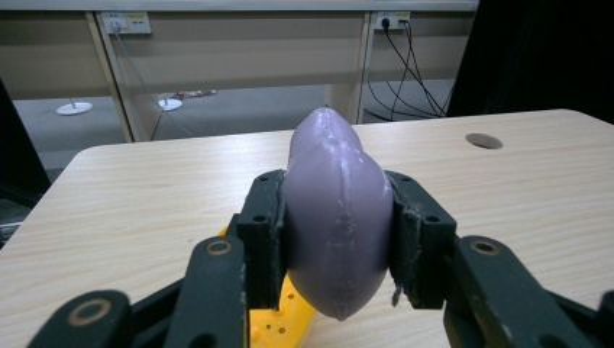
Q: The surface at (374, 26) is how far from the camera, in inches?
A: 66.6
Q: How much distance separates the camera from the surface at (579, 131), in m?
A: 0.497
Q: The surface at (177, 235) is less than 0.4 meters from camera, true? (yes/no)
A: yes
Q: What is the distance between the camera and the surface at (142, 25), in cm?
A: 148.1
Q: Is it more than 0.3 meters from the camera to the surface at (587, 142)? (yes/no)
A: yes
